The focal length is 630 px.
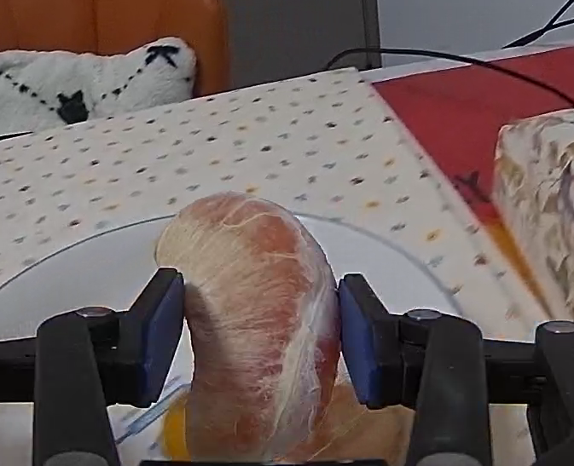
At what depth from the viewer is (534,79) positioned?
49.5 centimetres

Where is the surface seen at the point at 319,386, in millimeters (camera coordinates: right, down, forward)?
(7, 32, 130)

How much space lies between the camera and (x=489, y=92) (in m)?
0.477

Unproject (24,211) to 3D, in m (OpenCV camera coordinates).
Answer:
(-0.177, -0.011, 0.408)

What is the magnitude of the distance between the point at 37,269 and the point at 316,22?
1619 millimetres

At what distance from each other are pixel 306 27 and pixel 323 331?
1738 mm

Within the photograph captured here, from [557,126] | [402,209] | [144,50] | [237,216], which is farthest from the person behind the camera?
[144,50]

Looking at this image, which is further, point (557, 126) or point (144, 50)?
point (144, 50)

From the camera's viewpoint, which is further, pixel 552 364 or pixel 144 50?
pixel 144 50

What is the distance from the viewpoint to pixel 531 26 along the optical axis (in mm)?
1051

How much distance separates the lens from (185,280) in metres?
0.149

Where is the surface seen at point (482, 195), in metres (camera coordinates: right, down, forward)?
(0.115, -0.020, 0.363)

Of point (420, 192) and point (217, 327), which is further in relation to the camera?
point (420, 192)

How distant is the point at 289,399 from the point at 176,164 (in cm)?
33.4

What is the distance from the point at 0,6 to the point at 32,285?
0.785 meters

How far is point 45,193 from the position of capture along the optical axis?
1.394 feet

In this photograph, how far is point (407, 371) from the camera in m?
0.101

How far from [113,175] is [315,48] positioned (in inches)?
57.71

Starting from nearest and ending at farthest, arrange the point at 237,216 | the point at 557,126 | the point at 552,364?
the point at 552,364 → the point at 237,216 → the point at 557,126

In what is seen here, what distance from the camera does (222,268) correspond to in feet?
0.486

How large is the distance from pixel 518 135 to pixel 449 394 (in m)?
0.256

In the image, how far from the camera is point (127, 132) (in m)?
0.500

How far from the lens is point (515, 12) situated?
109.0 cm
